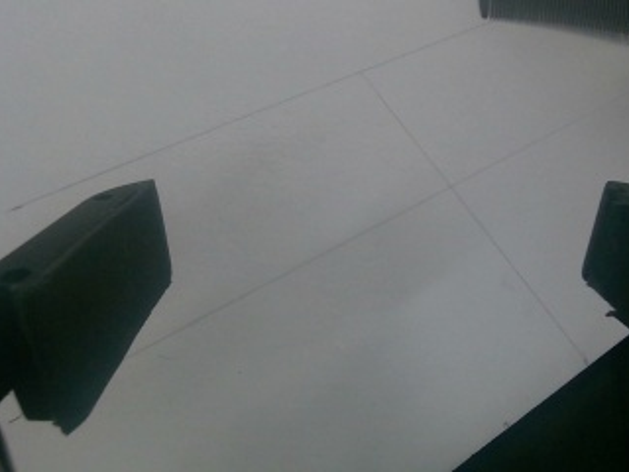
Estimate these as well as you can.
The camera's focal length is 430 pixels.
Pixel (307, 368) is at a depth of 18.3 cm.
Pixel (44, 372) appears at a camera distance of 6.0 cm.
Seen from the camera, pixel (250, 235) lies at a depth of 21.0 cm.
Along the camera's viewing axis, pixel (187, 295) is 19.6 cm out.
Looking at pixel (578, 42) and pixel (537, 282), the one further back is pixel (578, 42).
